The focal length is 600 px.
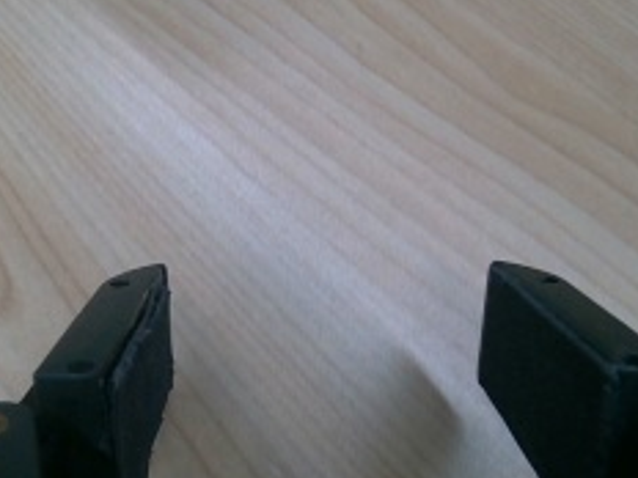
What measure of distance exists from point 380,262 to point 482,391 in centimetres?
3.4

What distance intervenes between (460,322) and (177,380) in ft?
0.196

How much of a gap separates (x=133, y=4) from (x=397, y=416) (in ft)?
0.389

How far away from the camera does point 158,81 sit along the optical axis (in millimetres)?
142

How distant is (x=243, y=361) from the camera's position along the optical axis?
11.6 centimetres

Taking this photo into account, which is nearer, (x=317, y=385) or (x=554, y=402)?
(x=554, y=402)

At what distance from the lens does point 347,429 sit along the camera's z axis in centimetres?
11.4

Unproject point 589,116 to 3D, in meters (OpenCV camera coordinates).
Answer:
(0.070, -0.031, 0.160)

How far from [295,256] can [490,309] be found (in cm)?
4.6

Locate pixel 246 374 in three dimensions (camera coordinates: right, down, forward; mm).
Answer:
(-14, 27, 115)

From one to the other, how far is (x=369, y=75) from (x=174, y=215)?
63 mm

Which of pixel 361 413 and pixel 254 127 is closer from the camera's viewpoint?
pixel 361 413

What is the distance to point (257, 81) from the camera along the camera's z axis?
0.147 m

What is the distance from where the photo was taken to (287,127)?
0.142 m

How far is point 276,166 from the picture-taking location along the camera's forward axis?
137mm

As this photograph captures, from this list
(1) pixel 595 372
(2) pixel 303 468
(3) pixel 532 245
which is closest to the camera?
(1) pixel 595 372

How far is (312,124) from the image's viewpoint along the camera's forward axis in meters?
0.144

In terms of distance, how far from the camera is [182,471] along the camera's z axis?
0.105 meters

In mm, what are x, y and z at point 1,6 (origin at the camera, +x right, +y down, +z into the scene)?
(-78, -57, 144)

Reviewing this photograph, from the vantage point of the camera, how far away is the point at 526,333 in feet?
0.280

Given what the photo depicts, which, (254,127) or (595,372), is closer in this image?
(595,372)

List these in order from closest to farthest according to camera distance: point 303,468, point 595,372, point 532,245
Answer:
point 595,372 → point 303,468 → point 532,245

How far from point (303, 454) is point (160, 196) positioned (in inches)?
2.41
